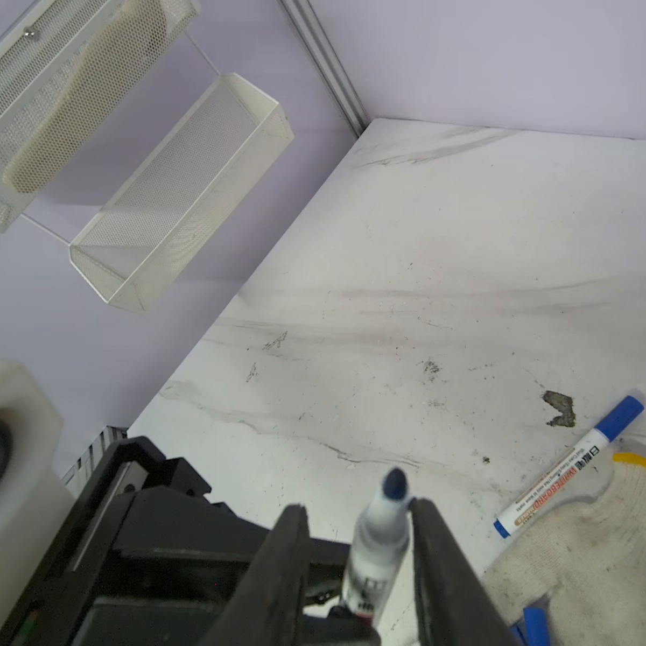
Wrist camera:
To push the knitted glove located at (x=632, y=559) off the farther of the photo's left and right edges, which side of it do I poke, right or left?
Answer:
Right
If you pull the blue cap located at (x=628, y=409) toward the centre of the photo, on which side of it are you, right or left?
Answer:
Left
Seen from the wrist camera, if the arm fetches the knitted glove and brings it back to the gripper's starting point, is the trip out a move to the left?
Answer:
No
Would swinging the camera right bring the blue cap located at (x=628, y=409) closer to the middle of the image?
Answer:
Yes
